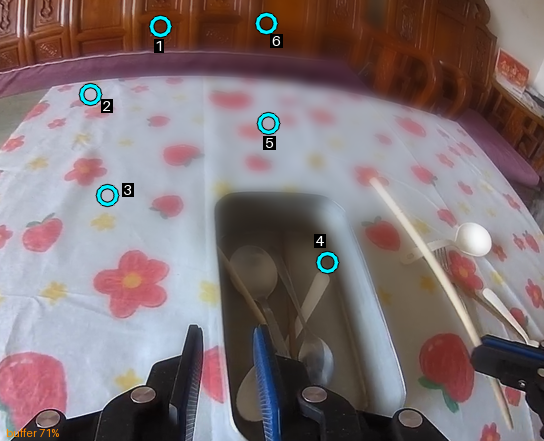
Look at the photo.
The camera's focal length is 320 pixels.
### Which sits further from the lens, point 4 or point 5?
point 5

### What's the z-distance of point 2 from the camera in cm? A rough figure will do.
~49cm

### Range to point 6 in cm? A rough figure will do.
~107cm

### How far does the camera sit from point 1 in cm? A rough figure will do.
~100cm

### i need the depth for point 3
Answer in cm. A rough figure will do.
~32cm

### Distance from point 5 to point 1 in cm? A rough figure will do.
~89cm

